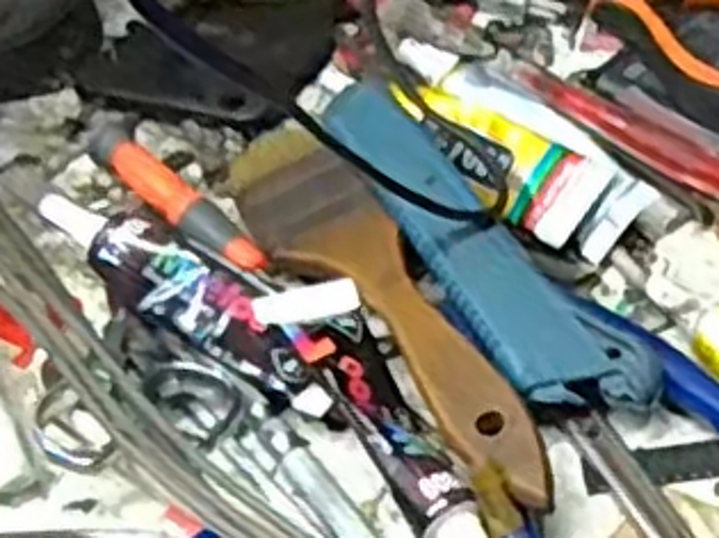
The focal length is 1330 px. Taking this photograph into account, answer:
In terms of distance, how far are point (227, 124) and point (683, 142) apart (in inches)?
5.90

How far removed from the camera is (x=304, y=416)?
0.36 m

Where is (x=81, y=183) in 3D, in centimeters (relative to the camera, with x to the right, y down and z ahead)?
(-8.8, -2.7, 45.8)

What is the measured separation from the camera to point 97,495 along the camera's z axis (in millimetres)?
363

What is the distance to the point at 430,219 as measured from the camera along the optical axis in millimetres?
379

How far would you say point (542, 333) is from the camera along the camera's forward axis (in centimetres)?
35.1

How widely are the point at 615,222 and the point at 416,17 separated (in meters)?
0.12

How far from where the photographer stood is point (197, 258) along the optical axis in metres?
0.39

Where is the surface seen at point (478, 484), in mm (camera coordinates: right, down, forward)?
(29, 52, 318)

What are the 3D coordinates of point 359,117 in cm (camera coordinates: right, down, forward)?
(0.1, -4.5, 40.9)

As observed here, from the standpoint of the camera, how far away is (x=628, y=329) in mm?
351

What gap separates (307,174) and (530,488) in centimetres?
14.4

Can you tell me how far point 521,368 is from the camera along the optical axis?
34.6 cm

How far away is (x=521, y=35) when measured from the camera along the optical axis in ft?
1.54

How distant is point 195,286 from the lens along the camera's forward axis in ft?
1.27
